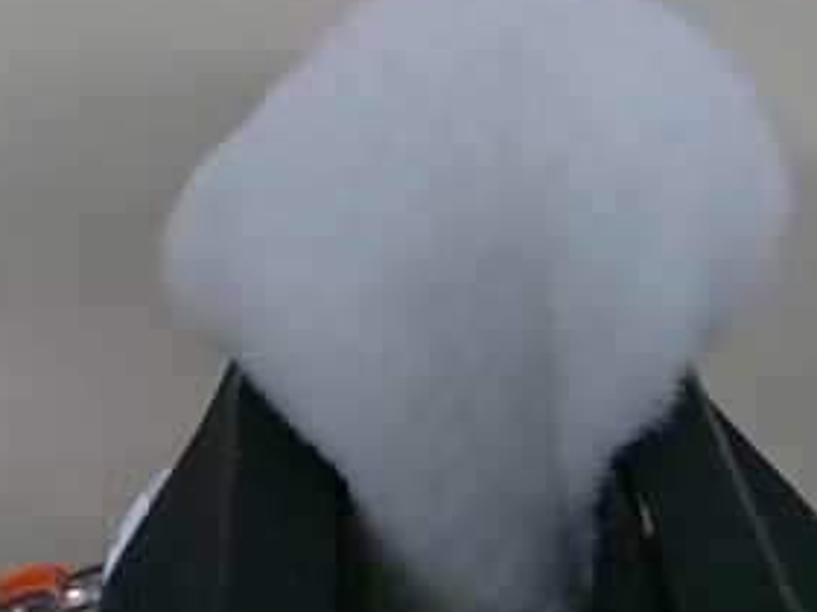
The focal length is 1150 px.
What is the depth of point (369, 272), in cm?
6.5
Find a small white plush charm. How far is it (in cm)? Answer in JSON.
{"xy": [482, 228], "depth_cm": 6.5}
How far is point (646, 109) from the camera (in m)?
0.068
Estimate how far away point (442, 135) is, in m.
0.066
